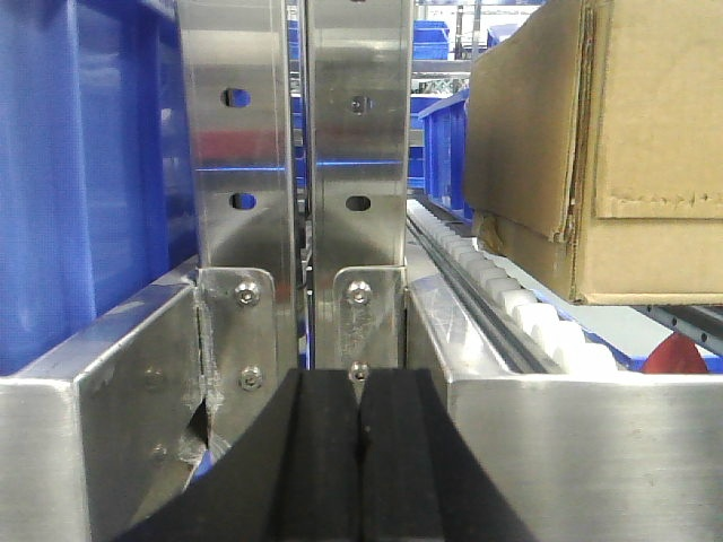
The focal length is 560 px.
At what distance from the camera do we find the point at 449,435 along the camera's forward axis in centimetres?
8.2

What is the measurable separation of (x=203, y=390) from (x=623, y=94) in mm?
263

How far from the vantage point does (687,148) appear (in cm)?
29.6

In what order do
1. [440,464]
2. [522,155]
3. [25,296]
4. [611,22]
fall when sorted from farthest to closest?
1. [522,155]
2. [611,22]
3. [25,296]
4. [440,464]

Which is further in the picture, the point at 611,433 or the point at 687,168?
the point at 687,168

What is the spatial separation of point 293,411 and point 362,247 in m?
0.194

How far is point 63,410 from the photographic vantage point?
0.160 m

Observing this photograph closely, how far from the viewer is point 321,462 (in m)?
0.078

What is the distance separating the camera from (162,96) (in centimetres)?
30.5

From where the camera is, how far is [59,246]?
0.752 ft

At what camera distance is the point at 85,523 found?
165 mm

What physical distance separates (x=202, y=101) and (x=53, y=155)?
0.067 m

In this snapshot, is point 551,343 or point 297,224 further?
point 551,343

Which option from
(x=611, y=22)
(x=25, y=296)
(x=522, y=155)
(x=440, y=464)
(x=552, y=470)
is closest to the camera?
(x=440, y=464)

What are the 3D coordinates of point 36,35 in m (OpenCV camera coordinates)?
(-0.112, -0.076, 0.202)

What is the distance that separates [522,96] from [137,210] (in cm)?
27.3

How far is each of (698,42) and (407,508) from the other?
318 mm

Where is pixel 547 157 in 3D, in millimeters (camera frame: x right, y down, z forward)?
(123, -55, 344)

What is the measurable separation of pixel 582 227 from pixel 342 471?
0.277m

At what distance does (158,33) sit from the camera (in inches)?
11.58

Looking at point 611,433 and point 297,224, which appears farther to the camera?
point 297,224

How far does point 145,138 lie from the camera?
11.68 inches

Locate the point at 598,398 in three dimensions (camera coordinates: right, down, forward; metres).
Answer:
(0.072, 0.043, 0.161)
